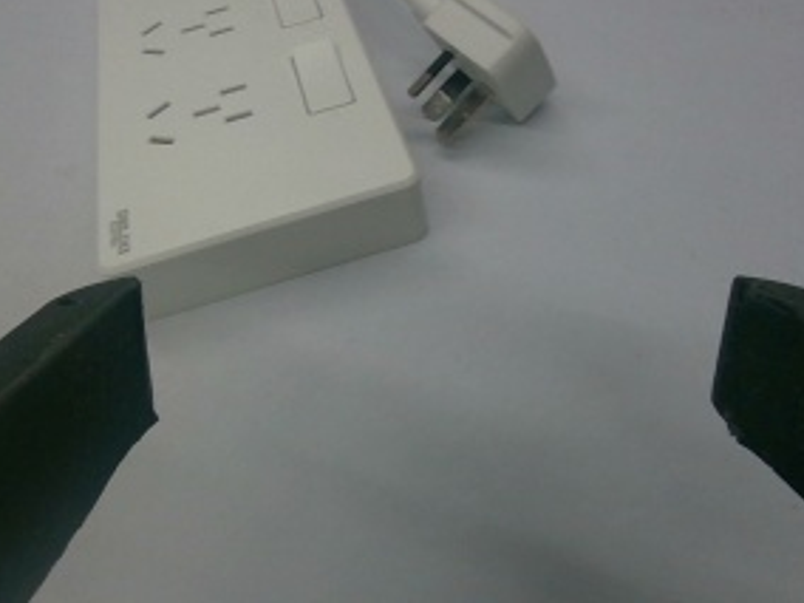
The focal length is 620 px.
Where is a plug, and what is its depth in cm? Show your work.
Location: (499, 72)
Edge pixels: (434, 7), (498, 104)
Apparent size = √((498 - 434)² + (104 - 7)²) = 116 px
True size ≈ 3.4 cm
Distance from the camera = focal length × true size / apparent size = 620 × 3.4 / 116 = 18.2 cm
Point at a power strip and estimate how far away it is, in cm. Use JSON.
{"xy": [259, 179], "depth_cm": 16.5}
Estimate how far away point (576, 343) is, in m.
0.151
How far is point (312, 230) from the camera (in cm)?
16.1
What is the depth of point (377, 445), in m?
0.144
